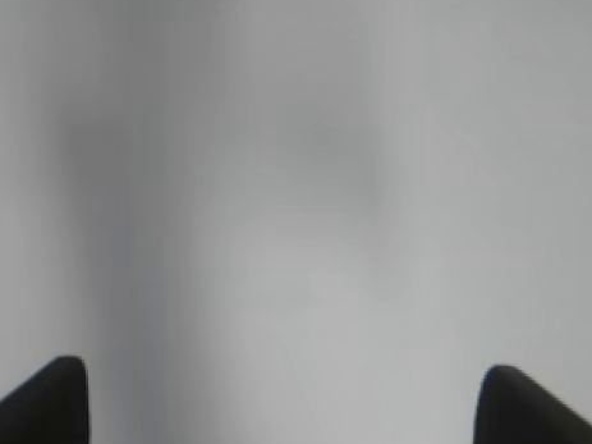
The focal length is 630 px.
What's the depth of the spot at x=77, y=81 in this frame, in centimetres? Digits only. 28.4
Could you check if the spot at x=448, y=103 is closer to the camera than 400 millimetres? Yes.
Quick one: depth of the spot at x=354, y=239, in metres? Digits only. 0.271
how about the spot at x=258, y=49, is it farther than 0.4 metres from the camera No.
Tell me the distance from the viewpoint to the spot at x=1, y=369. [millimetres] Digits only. 297
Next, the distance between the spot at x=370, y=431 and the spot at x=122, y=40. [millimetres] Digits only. 204
